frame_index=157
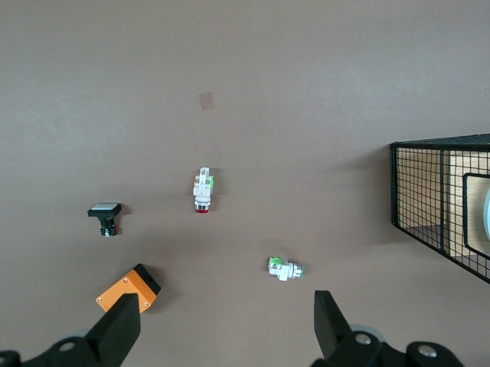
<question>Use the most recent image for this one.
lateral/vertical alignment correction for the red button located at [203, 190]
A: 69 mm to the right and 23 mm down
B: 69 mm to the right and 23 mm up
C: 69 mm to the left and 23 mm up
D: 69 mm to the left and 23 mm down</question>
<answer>C</answer>
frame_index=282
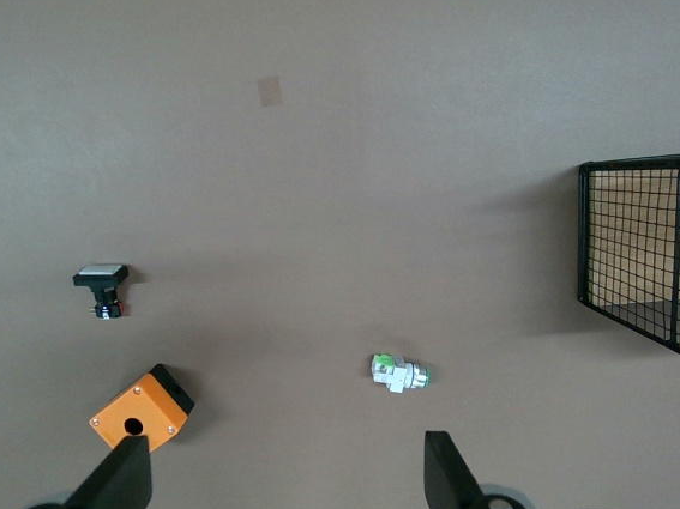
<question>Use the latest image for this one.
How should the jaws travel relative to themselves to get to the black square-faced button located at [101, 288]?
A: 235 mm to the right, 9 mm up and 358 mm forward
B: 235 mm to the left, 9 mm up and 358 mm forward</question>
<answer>B</answer>
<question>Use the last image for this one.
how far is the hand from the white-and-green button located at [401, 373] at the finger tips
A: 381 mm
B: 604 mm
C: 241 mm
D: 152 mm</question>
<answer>A</answer>
